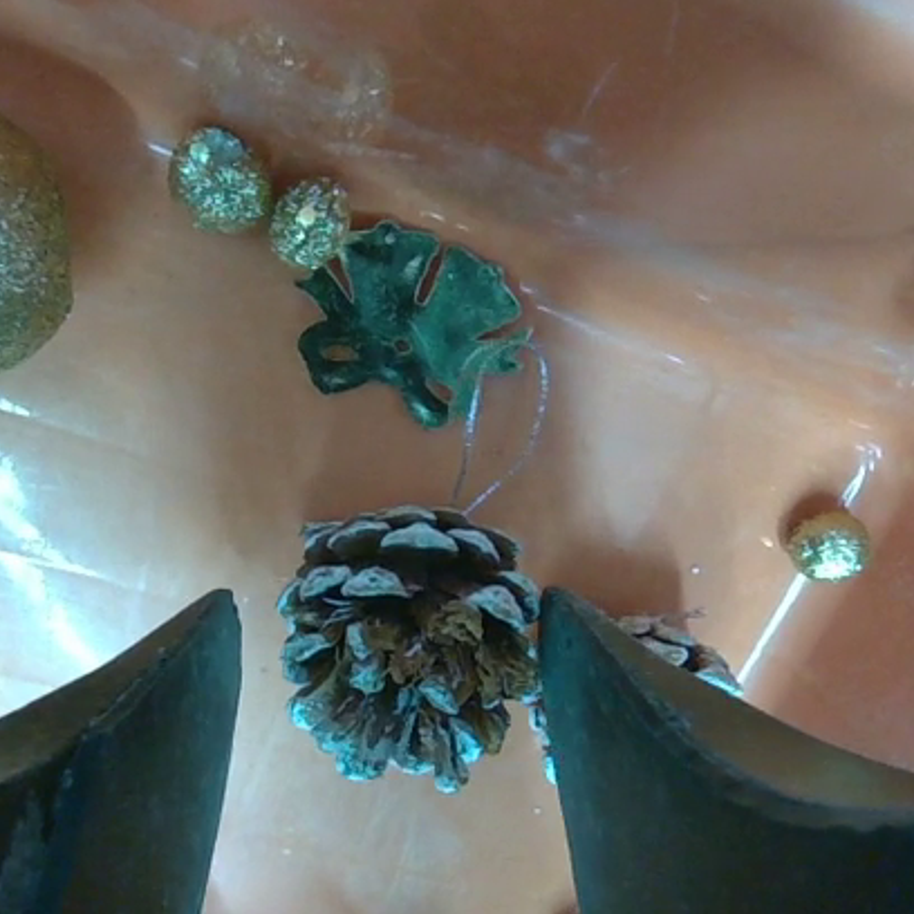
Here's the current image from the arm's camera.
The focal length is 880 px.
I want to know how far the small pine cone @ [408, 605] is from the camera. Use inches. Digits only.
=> 5.5
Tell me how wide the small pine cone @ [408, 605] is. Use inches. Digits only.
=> 1.6
